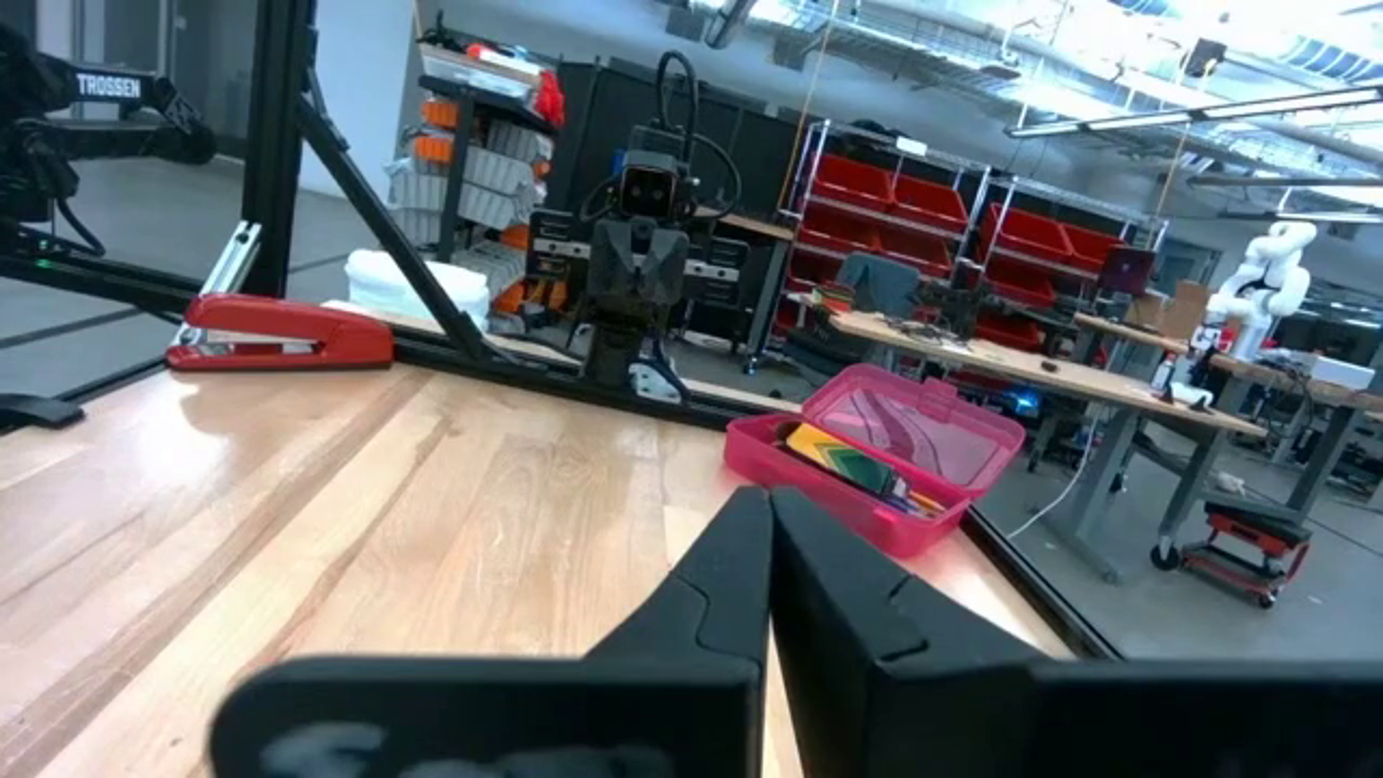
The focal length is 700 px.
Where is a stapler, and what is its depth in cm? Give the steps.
Position in the image: (247, 333)
Edge pixels: (279, 301), (279, 368)
Span in pixels = 368 - 301 = 67 px
Real span ≈ 5.9 cm
Depth = focal length × real span / span in pixels = 700 × 5.9 / 67 = 61.6 cm
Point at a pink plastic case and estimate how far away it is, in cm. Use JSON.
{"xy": [947, 441], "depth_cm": 76.7}
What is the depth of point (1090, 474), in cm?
310.9
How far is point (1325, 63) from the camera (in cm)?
393.1
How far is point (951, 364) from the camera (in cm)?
259.1
